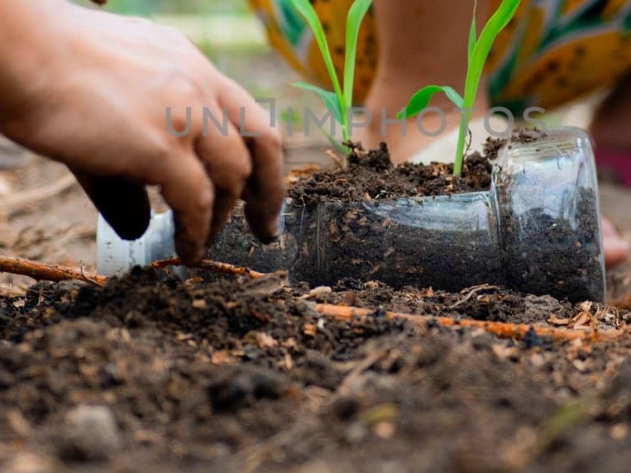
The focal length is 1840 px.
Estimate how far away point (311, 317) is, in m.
0.77
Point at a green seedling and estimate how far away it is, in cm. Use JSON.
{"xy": [485, 46], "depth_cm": 87.1}
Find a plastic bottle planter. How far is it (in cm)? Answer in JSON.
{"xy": [432, 231], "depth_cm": 83.7}
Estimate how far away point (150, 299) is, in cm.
76.2
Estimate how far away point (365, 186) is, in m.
0.85
